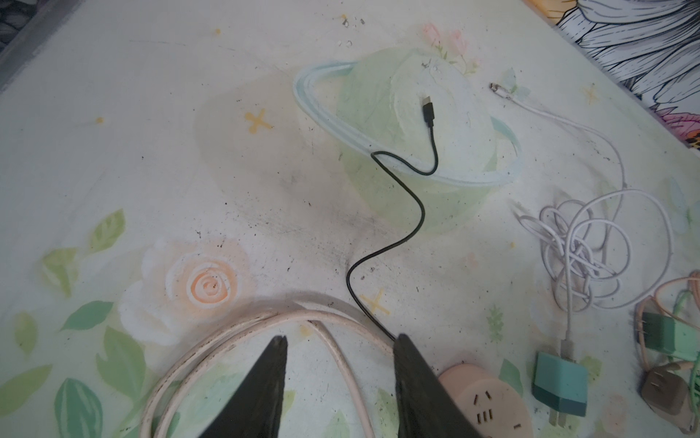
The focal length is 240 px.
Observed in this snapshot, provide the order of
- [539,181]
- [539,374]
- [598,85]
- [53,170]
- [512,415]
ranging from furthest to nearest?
[598,85] → [539,181] → [539,374] → [512,415] → [53,170]

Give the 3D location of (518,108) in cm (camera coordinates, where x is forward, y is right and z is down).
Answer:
(31.3, 22.5, -12.3)

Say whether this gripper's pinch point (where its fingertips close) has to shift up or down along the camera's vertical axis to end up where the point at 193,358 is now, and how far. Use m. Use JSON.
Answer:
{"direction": "down", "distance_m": 0.048}

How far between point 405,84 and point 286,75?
0.128 m

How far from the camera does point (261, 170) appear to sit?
0.696ft

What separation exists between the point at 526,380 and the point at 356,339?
0.200 metres

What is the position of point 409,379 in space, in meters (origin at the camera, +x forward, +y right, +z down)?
(0.075, 0.021, 0.048)

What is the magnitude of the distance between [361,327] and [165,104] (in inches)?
9.32

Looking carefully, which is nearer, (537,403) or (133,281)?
(133,281)

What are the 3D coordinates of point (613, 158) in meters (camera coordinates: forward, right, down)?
(0.355, 0.392, -0.072)

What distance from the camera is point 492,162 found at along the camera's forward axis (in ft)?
0.946

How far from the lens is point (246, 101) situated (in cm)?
21.6

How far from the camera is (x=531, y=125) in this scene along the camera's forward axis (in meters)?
0.315

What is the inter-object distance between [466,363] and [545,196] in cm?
21.4

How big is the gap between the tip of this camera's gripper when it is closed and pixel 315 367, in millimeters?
130

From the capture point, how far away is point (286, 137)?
22.2 centimetres

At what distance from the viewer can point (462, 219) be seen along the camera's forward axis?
0.871ft

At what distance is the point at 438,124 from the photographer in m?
0.273

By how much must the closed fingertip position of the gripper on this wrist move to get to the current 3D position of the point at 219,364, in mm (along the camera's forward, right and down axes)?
(89, -92, 56)

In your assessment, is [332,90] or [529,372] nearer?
[332,90]

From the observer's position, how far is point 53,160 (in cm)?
17.2

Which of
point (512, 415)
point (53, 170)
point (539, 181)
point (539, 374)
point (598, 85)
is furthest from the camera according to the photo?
point (598, 85)

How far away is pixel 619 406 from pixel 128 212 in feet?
1.800

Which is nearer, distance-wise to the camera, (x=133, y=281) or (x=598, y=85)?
(x=133, y=281)

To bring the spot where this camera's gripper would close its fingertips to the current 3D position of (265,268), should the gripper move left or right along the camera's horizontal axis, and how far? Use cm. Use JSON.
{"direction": "left", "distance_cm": 6.4}

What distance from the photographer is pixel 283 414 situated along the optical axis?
0.192 metres

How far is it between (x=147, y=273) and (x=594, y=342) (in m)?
0.475
